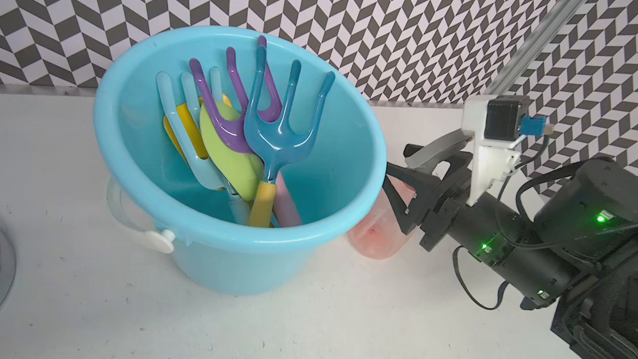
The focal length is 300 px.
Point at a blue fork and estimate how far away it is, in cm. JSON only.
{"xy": [274, 141], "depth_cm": 29.3}
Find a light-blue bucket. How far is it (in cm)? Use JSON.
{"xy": [195, 215], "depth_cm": 16.8}
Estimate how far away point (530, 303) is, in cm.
28.4
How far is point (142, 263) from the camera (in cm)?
31.1
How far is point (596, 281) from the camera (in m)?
0.236
